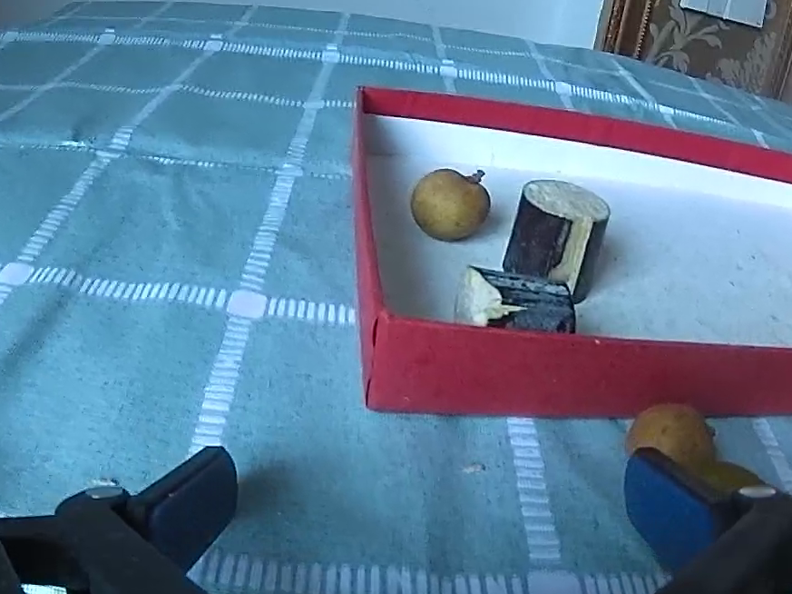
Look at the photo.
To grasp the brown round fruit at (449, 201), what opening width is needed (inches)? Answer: 1.2
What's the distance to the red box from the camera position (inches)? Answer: 11.6
